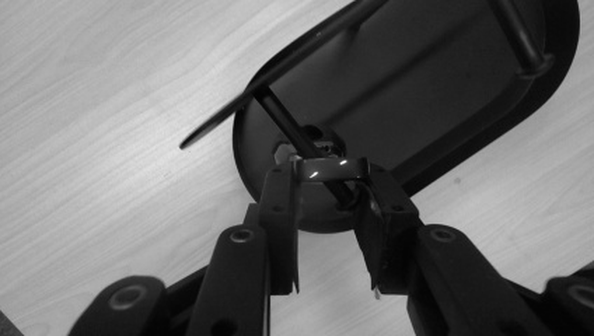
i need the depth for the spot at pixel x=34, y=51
The spot at pixel x=34, y=51 sits about 9.4 in away.
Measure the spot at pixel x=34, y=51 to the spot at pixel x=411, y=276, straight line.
It comes to 12.2 in.
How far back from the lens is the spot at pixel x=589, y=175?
It's 11.4 in away.
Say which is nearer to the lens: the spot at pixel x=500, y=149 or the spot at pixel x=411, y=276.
Should be the spot at pixel x=411, y=276.
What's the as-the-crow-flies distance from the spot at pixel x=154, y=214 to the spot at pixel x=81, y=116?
Roughly 3.9 in.
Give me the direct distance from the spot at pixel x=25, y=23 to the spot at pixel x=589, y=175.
Just about 19.9 in.
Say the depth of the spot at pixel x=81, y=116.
9.7 in from the camera.
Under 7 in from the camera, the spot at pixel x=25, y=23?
no
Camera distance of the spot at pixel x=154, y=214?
Estimated at 10.4 in.
